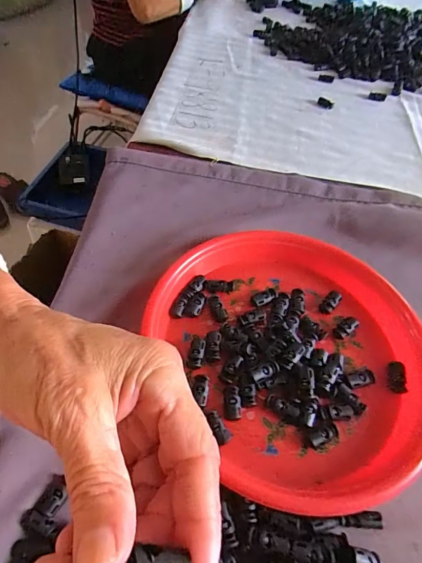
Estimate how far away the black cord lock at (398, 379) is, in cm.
34.0
